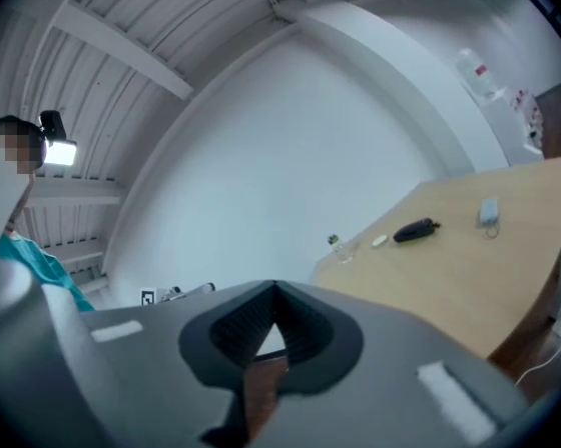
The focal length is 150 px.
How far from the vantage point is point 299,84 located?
898 millimetres

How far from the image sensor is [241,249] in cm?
120.8

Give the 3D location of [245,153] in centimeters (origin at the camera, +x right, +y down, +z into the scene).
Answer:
(-26.7, -54.5, 107.7)

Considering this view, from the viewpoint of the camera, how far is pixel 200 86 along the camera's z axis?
944 millimetres

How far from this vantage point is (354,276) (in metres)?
0.59

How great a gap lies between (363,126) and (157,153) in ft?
6.20

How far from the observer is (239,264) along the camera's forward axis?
4.053ft

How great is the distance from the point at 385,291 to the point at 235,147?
1.27m

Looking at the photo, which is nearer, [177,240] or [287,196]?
[287,196]

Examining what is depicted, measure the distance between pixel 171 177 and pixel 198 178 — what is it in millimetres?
389

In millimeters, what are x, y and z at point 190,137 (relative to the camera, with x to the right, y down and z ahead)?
(-854, -816, 1172)

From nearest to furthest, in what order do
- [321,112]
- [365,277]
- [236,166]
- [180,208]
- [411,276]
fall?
1. [411,276]
2. [365,277]
3. [321,112]
4. [236,166]
5. [180,208]

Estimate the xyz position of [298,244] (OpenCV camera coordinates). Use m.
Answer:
(0.127, 0.149, 1.092)

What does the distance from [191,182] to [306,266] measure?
1.23 metres

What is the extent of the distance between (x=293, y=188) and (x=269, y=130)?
1.578 feet

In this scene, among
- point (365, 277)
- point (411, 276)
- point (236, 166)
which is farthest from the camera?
point (236, 166)

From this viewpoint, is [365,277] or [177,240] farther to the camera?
[177,240]

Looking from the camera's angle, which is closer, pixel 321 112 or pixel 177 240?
pixel 321 112

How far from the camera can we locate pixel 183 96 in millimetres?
955

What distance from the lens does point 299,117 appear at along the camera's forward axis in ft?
3.11

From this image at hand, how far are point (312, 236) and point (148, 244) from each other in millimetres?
1933

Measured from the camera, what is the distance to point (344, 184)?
95.8cm

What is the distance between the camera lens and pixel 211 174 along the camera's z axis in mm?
1172
